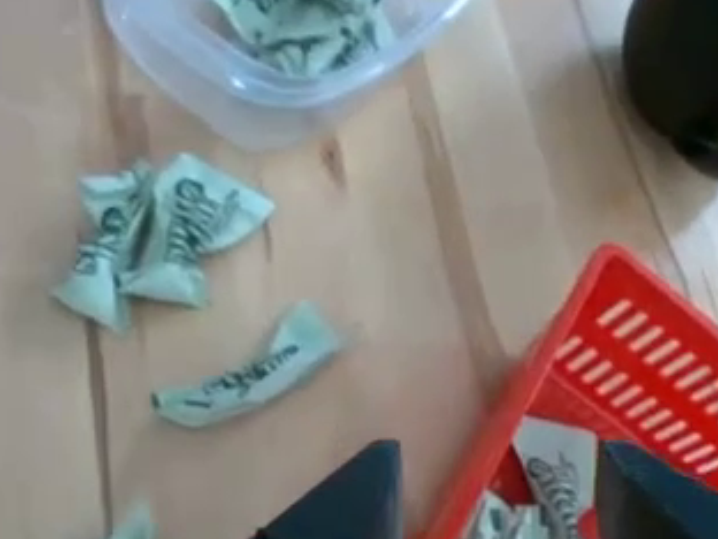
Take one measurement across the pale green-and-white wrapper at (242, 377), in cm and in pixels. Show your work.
True span ≈ 5.5 cm
Edge pixels: (172, 422), (327, 325)
Apparent span = sqrt((327 - 172)^2 + (422 - 325)^2) = 183 px
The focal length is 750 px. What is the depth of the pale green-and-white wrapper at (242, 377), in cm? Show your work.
Depth = focal length * true span / apparent span = 750 * 5.5 / 183 = 22.5 cm
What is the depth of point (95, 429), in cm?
20.2
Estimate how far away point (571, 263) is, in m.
0.296
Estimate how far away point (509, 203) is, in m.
0.293
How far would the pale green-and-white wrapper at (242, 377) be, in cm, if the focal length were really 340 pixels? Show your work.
Depth = focal length * true span / apparent span = 340 * 5.5 / 183 = 10.2 cm
